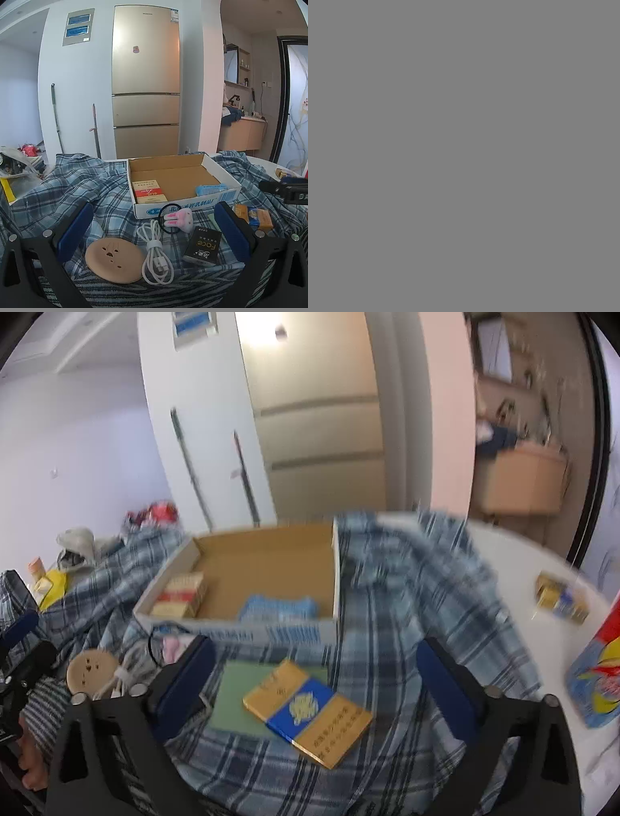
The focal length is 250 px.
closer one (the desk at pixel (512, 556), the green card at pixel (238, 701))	The green card
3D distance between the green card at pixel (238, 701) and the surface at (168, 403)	184.6 cm
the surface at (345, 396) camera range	80.5 cm
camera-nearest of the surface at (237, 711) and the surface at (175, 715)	The surface at (175, 715)
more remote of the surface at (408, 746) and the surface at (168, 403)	The surface at (168, 403)
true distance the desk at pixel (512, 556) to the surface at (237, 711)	40.9 cm
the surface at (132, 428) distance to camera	217.9 cm
